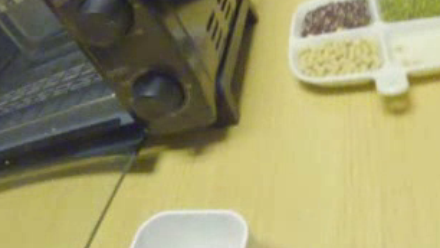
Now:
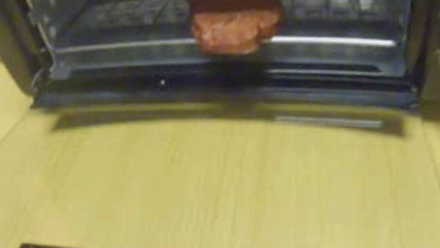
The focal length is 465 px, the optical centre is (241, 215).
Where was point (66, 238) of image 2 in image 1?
out of view
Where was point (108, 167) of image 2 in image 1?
out of view
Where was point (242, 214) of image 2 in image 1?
out of view
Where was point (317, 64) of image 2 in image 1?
[82, 128]
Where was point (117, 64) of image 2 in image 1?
out of view
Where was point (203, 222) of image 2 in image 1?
out of view
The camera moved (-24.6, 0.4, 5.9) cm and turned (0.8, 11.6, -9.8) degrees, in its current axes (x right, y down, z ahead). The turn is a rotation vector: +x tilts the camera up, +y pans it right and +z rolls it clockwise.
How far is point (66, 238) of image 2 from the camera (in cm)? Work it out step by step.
Same point in image 1: out of view, so can't triangulate
Estimated depth ~ 26.1 cm
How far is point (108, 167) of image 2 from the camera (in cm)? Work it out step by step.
Same point in image 1: out of view, so can't triangulate
Estimated depth ~ 30.1 cm
